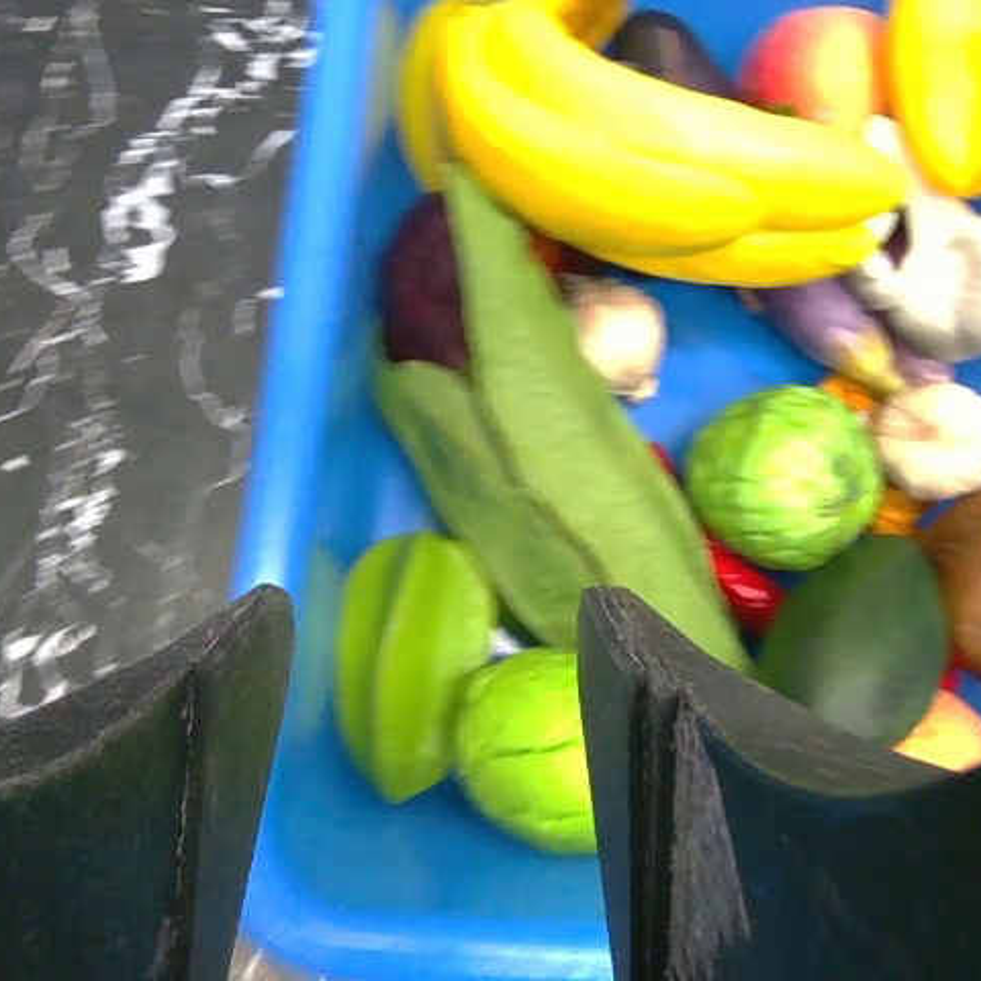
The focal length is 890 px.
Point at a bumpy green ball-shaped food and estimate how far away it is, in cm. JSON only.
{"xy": [783, 479], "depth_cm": 32.3}
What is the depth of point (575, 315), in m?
0.351
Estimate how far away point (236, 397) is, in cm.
37.3
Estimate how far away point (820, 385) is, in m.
0.376
